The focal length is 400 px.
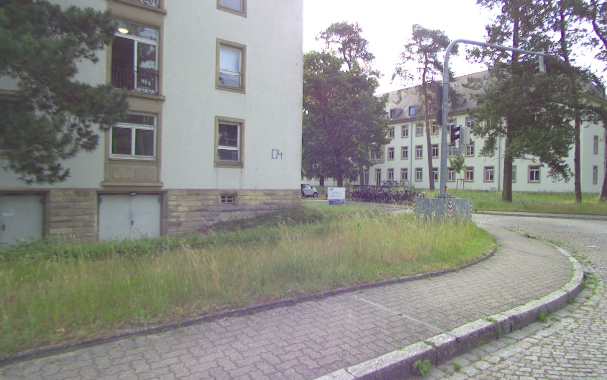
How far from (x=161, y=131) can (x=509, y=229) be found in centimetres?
1381

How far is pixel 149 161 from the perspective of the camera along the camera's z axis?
16461mm

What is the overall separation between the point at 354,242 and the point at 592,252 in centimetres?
689

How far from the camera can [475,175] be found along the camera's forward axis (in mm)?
55406

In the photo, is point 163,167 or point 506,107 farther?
point 506,107

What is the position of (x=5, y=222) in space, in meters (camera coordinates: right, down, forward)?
(-10.40, 1.10, 14.09)

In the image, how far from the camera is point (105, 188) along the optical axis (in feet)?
51.0

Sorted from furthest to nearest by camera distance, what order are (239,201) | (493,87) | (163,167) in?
(493,87), (239,201), (163,167)

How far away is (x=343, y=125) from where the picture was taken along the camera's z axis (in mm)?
32284

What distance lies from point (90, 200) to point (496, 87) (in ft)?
79.1

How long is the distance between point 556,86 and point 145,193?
23514mm

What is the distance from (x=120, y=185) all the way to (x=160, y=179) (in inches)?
61.2

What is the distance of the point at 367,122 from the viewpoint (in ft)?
109

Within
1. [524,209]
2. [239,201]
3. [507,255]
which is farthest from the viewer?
[524,209]

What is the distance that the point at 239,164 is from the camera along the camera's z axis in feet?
61.9

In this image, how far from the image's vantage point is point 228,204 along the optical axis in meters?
18.9

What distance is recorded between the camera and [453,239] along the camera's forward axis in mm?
8227

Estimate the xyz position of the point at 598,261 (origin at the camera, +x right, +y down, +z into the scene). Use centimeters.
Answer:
(658, 152, 875)

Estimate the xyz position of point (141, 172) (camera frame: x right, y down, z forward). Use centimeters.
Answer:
(-661, -68, 1630)

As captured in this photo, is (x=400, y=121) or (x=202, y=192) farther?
(x=400, y=121)

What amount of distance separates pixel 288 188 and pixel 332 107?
13.5 meters

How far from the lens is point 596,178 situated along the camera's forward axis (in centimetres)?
4660

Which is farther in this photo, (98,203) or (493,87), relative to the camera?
(493,87)
